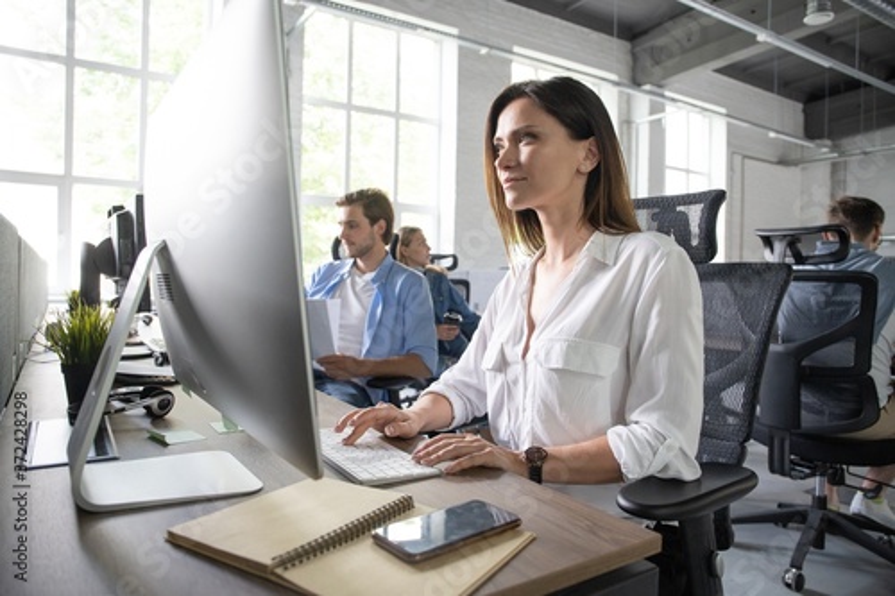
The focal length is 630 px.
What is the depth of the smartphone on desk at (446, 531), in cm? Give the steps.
Edges: (382, 548), (512, 512)
Physical size ≈ 13.9 cm
Size in pixels = sqrt((512 - 382)^2 + (548 - 512)^2) = 135 px
Depth = focal length * physical size / size in pixels = 630 * 13.9 / 135 = 64.9 cm
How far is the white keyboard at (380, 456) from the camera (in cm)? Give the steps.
Edges: (325, 463), (438, 469)
Physical size ≈ 16.5 cm
Size in pixels = sqrt((438 - 325)^2 + (469 - 463)^2) = 113 px
Depth = focal length * physical size / size in pixels = 630 * 16.5 / 113 = 92.0 cm
